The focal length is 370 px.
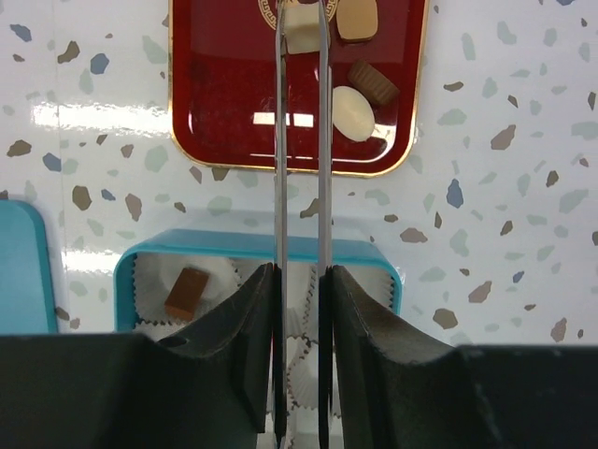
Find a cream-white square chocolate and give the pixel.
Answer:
(301, 28)

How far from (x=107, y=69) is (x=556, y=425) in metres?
0.31

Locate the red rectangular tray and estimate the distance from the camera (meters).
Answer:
(216, 104), 0.264 meters

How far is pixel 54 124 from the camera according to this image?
26.9cm

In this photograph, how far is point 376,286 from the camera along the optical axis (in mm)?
286

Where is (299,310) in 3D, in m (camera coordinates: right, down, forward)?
(-0.005, 0.062, 0.285)

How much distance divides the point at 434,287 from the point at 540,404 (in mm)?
274

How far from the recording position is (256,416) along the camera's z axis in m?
0.09

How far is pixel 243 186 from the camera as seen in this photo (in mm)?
277

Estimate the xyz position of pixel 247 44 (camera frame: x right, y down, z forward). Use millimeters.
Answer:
(-42, -131, 257)

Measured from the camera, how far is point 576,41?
0.26 meters

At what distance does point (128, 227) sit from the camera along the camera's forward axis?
11.12 inches

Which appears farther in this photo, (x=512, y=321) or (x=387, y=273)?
(x=512, y=321)

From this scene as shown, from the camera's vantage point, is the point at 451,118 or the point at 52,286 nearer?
the point at 451,118

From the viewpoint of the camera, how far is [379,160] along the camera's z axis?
26.4 cm

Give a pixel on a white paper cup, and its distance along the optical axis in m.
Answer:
(150,282), 0.275 m

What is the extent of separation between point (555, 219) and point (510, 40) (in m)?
0.14

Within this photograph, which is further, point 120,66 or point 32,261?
point 32,261

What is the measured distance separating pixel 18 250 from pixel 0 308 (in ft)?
0.17

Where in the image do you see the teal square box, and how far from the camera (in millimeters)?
(253,243), 249 millimeters

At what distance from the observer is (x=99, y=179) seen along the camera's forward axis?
276 millimetres
